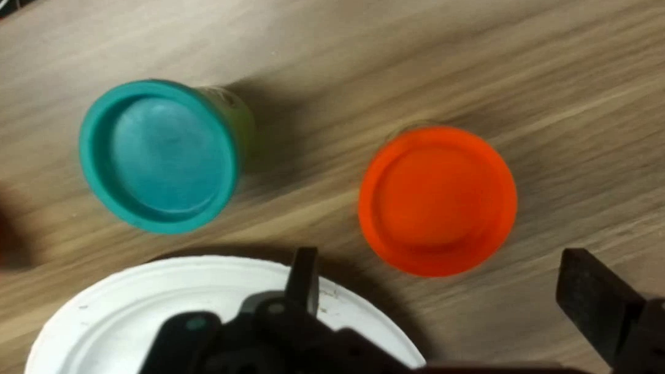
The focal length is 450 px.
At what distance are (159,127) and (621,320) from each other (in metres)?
0.150

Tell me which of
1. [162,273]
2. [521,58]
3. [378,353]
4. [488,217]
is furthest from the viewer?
[162,273]

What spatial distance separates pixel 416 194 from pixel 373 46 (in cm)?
7.1

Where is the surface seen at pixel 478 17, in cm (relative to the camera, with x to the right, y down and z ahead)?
(5.7, -6.6, 17.4)

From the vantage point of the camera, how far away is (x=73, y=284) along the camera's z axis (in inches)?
9.17

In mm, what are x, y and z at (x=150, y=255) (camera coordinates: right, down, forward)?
(-88, 34, 223)

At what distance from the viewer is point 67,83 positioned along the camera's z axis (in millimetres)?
200

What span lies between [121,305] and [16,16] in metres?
0.129

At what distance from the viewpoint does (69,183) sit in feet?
0.706

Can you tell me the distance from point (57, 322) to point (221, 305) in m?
0.073

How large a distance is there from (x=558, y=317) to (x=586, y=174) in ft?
0.240

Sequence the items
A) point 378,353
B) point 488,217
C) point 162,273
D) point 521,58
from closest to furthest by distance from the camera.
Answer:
point 378,353 → point 488,217 → point 521,58 → point 162,273

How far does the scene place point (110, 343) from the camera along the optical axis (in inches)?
9.14

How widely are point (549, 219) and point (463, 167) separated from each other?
0.083m

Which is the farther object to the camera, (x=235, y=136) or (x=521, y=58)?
(x=521, y=58)

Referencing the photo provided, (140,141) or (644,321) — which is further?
(140,141)

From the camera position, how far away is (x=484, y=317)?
0.216m

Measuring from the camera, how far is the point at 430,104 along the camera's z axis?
187 mm

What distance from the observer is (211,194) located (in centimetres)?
15.4

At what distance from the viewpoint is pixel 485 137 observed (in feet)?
0.619

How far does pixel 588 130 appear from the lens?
18.3cm

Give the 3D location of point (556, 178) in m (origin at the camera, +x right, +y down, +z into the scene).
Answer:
(0.097, -0.004, 0.191)

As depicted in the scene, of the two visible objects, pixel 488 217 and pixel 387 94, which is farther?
pixel 387 94
